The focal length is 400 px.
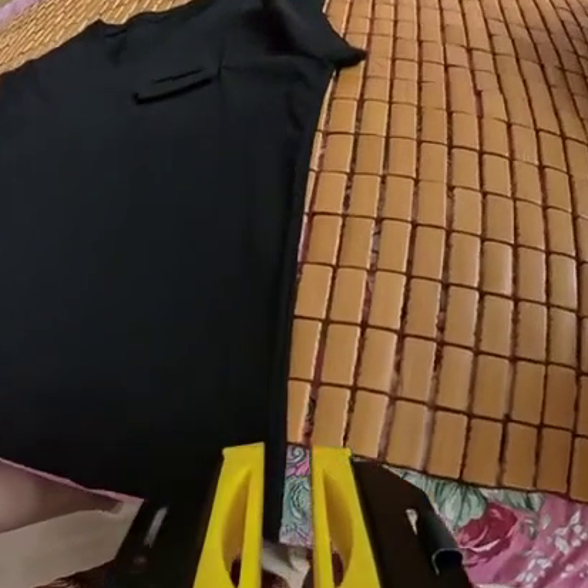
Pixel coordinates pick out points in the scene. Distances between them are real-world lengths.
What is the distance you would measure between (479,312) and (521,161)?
0.14 metres

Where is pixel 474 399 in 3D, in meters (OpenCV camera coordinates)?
(0.114, 0.059, 0.230)

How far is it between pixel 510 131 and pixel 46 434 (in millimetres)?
465

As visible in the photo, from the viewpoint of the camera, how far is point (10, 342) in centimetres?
31.6

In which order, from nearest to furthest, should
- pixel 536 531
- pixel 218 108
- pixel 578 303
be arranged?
1. pixel 536 531
2. pixel 578 303
3. pixel 218 108

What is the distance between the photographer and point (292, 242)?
0.946 feet

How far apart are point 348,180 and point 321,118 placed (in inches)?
2.74

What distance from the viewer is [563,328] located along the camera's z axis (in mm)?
240

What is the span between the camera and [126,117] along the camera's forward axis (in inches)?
15.70

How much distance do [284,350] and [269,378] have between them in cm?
2.0

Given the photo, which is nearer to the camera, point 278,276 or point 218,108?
point 278,276

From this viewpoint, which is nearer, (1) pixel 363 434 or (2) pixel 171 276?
(1) pixel 363 434

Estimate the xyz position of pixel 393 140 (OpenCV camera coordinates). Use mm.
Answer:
(77, -127, 320)

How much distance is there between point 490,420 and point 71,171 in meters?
0.43

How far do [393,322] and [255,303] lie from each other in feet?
0.31

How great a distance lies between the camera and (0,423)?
0.30 meters

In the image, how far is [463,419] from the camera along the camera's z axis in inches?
8.89

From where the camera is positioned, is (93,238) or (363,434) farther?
(93,238)

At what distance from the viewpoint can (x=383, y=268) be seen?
0.28 m

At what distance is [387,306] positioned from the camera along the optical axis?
263 millimetres

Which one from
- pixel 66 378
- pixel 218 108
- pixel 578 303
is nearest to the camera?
pixel 578 303

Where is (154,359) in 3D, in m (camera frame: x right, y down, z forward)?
(-0.102, 0.043, 0.281)

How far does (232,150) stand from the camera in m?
0.34
